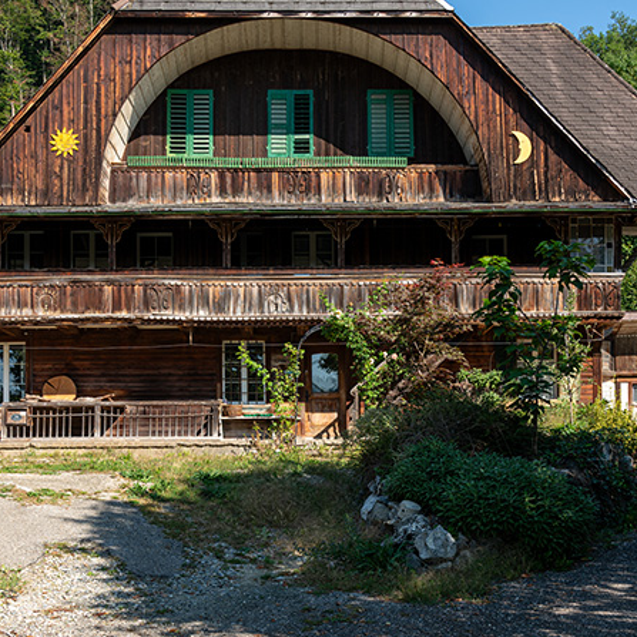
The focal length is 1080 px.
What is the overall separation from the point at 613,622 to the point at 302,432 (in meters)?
16.0

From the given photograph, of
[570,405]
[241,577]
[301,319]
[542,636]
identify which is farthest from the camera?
[301,319]

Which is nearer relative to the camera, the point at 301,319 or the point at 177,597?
the point at 177,597

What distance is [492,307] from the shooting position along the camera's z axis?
17.4m

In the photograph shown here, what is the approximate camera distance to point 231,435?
27.1 meters

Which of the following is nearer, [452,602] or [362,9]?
[452,602]

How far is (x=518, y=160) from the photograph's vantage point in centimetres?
2700

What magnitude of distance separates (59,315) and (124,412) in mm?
3011

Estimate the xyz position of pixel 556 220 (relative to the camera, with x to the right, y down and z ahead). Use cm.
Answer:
(613, -253, 2769)

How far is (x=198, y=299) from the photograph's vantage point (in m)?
26.2

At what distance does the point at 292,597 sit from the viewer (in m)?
13.4

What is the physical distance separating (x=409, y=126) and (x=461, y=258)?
3.88 meters

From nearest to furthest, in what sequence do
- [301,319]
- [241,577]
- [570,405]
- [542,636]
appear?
[542,636]
[241,577]
[570,405]
[301,319]

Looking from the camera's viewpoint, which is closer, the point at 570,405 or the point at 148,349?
the point at 570,405

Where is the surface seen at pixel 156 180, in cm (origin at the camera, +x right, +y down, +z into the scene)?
(-411, -350, 2718)

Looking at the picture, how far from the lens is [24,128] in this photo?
87.4ft

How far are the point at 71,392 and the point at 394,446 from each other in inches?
496

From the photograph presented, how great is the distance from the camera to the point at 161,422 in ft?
87.6

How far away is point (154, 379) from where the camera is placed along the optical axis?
27.9 meters

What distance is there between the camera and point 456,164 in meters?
28.9

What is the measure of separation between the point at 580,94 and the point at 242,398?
13.6 metres

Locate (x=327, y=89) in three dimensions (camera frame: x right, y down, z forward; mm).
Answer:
(233, -6260, 29195)

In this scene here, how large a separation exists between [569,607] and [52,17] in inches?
2391
